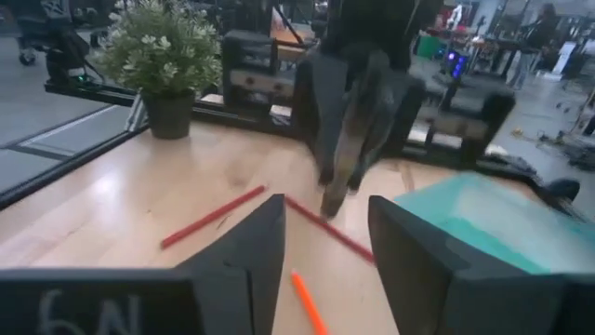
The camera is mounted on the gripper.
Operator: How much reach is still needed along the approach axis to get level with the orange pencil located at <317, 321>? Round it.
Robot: Roughly 10cm.
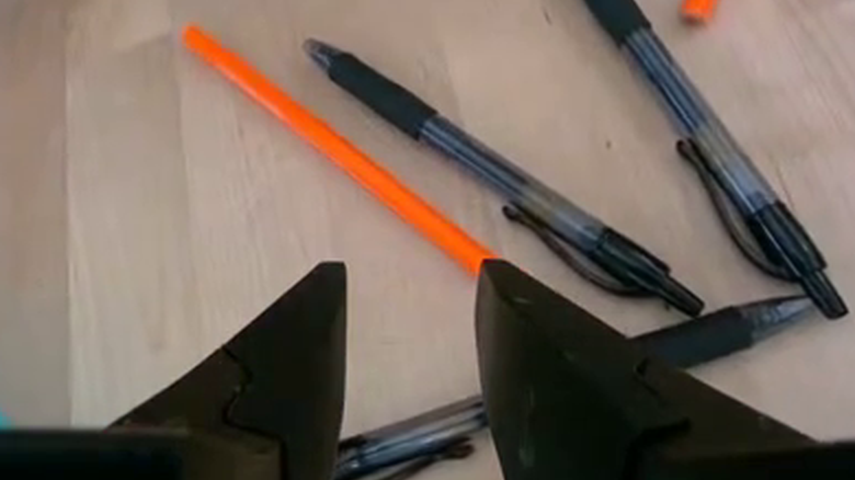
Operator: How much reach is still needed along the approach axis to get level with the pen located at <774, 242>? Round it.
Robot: Roughly 6cm.
